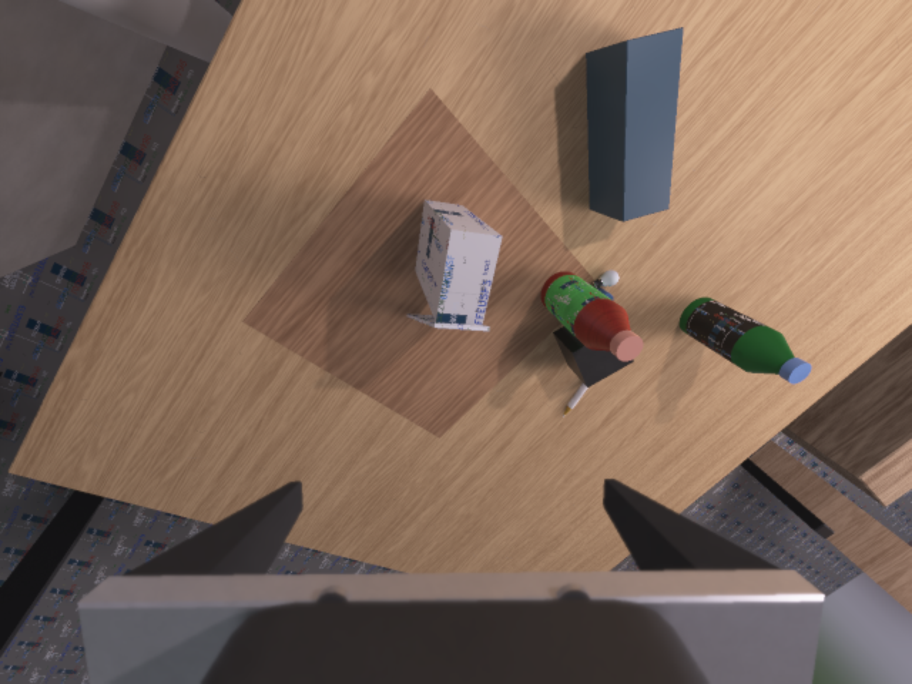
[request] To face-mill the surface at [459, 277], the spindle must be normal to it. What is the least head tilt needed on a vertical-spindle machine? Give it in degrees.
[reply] approximately 0°
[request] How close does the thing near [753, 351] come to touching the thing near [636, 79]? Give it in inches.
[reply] approximately 8.3 inches
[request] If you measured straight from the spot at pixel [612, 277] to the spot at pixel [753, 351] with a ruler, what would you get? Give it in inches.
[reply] approximately 7.9 inches
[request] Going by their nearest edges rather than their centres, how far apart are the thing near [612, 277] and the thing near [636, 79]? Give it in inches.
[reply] approximately 3.4 inches
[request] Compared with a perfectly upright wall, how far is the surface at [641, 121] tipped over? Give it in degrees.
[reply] approximately 90°
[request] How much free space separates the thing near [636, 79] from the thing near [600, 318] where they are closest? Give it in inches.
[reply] approximately 3.2 inches
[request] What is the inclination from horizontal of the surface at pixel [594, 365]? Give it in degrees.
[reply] approximately 0°
